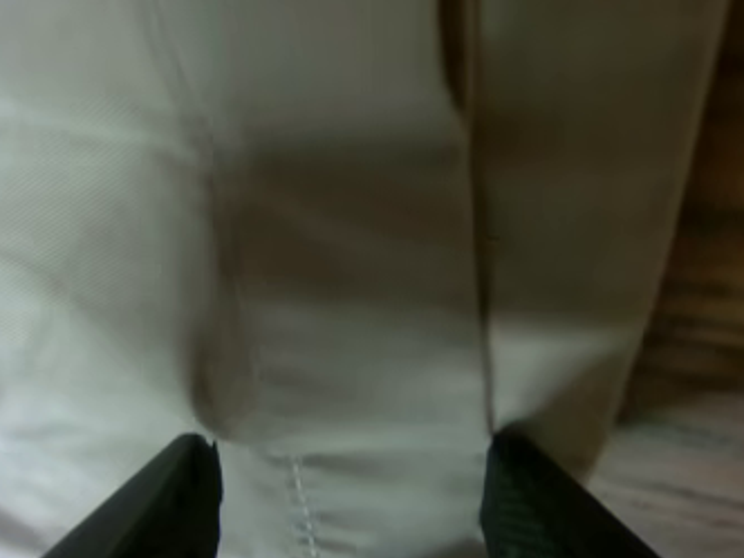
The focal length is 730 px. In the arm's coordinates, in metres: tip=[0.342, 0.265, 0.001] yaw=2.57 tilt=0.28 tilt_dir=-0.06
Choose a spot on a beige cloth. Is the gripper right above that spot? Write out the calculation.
Beige cloth: at (79, 202)
Spot straight below the gripper: (352, 459)
Offset right in the image ≈ -0.035 m
Offset up in the image ≈ 0.034 m
Image right, in the arm's axes = (cos(yaw), sin(yaw)) = (cos(2.57), sin(2.57)) = (-0.841, 0.541)
Image up, in the arm's axes = (-sin(yaw), cos(yaw)) = (-0.541, -0.841)
Move = offset right × image right + offset up × image up = -0.035 × (-0.841, 0.541) + 0.034 × (-0.541, -0.841) = (0.011, -0.048) m
Goal = tip + move = (0.342, 0.265) + (0.011, -0.048) = (0.353, 0.217) m
Distance to move = √(0.011² + (-0.048)²) = 0.049 m
Lined up (within 0.02 m)? 0.049 ≥ 0.02, so no
